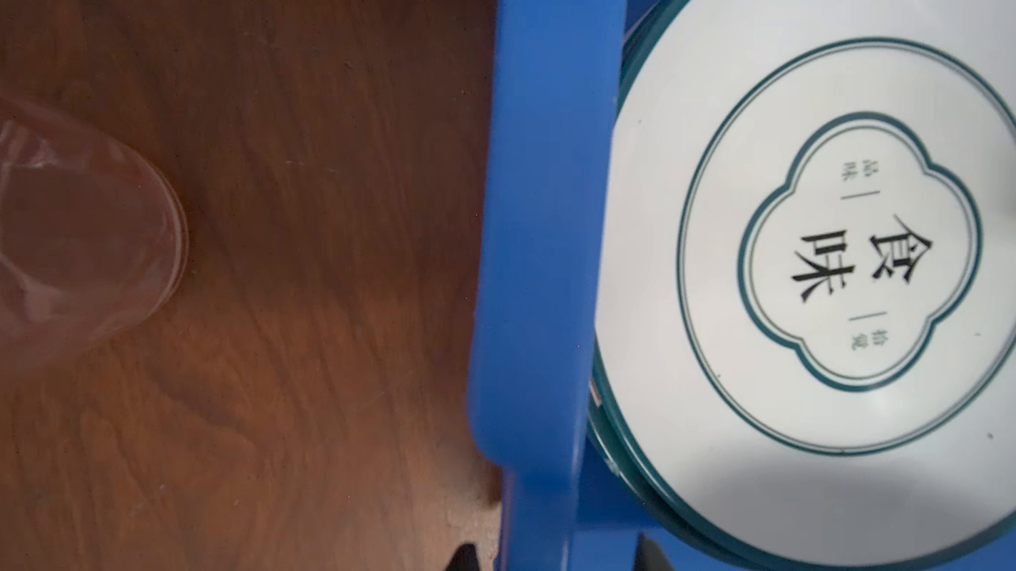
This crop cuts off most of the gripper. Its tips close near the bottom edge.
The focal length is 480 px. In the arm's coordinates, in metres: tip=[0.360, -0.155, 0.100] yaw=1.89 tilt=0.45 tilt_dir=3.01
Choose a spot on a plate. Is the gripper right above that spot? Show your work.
Plate: at (893, 199)
Spot straight below the gripper: (556, 568)
Error right in the image ≈ 0.128 m
Error up in the image ≈ 0.076 m
Image right, in the arm's axes = (cos(yaw), sin(yaw)) = (cos(1.89), sin(1.89)) = (-0.314, 0.949)
Image up, in the arm's axes = (-sin(yaw), cos(yaw)) = (-0.949, -0.314)
Move = error right · image right + error up · image up = 0.128 · (-0.314, 0.949) + 0.076 · (-0.949, -0.314) = (-0.112, 0.098) m
New position = tip + move = (0.360, -0.155) + (-0.112, 0.098) = (0.248, -0.057) m
Length of the move = √((-0.112)² + 0.098²) = 0.149 m
Lined up (within 0.02 m)? 0.149 ≥ 0.02, so no
